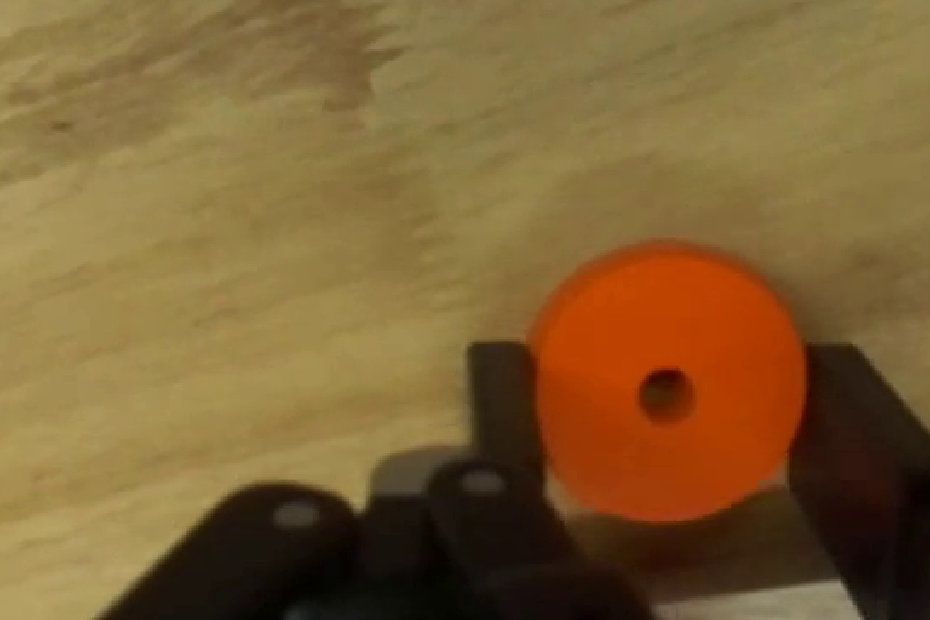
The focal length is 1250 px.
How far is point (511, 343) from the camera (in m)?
0.174
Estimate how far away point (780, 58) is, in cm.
16.6
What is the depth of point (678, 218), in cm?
17.1
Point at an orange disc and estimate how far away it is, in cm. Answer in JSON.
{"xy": [661, 338], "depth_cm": 16.4}
